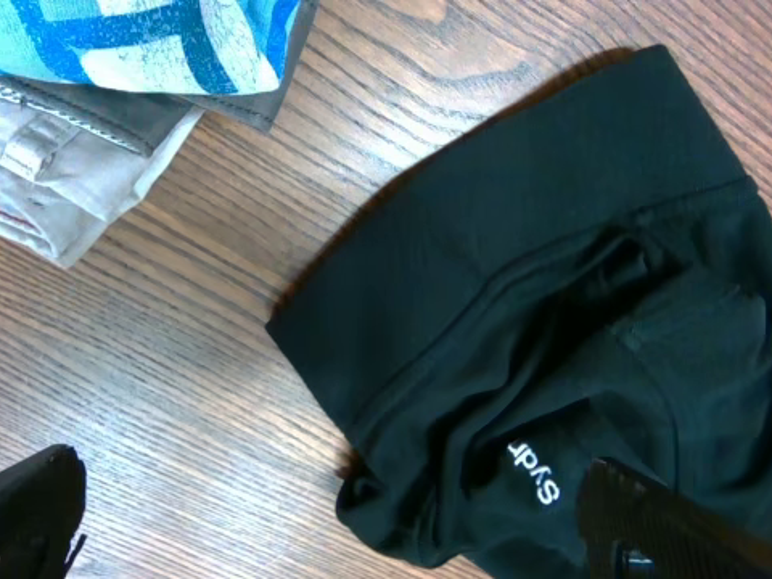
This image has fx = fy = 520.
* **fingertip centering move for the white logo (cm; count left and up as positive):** -8.4, -8.7
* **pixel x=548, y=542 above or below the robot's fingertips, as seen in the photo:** below
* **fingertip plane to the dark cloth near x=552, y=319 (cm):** 11.6
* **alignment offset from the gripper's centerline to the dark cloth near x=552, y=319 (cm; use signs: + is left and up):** -9.0, -3.2
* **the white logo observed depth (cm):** 20.2
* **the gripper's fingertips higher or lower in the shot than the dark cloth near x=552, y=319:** lower
